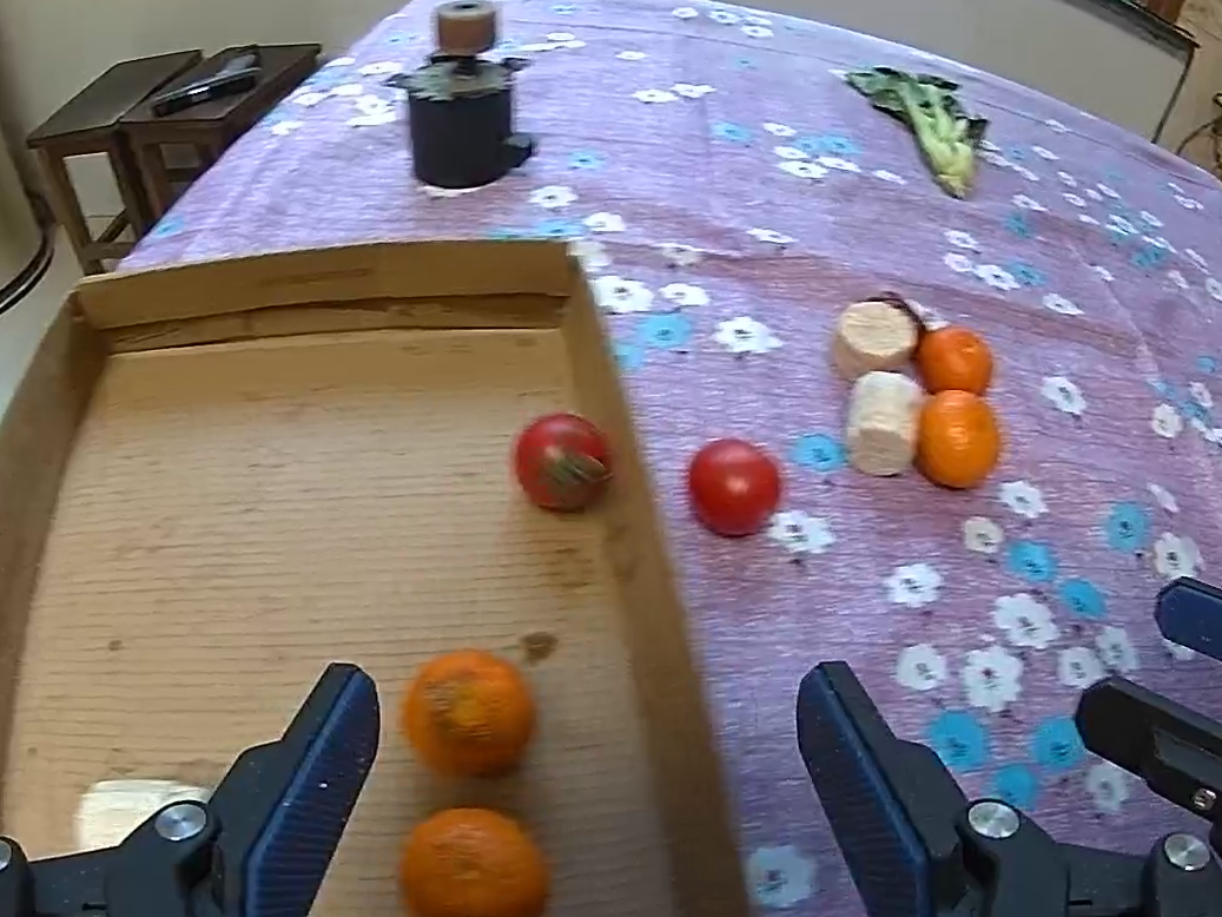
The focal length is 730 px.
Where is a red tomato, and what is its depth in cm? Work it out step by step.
Location: (732, 485)
Edges: (688, 466), (777, 510)
Apparent size = sqrt((777 - 688)^2 + (510 - 466)^2) = 99 px
True size ≈ 3.1 cm
Distance from the camera = focal length * true size / apparent size = 730 * 3.1 / 99 = 22.9 cm
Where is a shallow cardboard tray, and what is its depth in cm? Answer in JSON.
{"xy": [34, 443], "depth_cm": 19.8}
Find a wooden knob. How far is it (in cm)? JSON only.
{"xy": [466, 28], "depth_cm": 30.1}
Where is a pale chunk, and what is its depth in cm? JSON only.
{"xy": [123, 809], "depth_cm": 12.6}
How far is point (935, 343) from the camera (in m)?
0.270
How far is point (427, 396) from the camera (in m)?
0.255
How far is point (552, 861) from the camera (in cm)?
16.7
